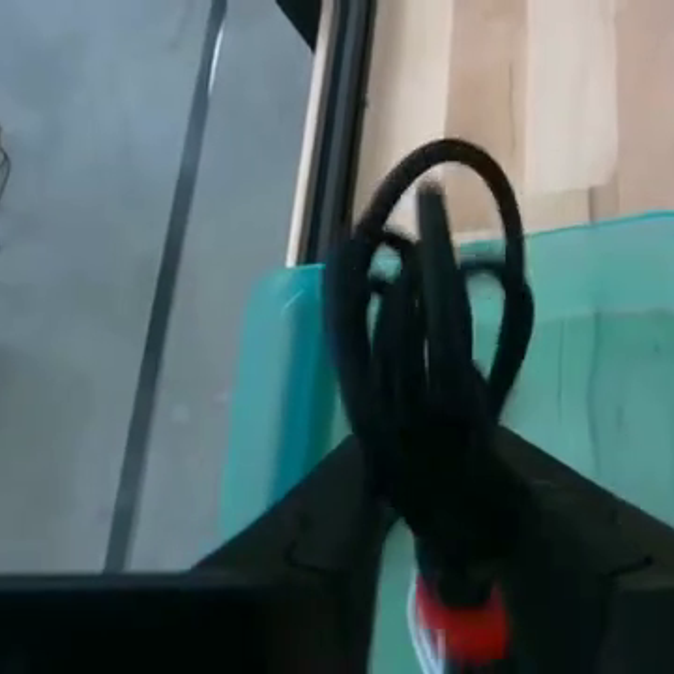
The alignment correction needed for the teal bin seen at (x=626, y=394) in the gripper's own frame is 0.09 m to the right and 0.04 m down.
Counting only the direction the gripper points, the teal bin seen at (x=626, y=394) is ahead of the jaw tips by 0.12 m.
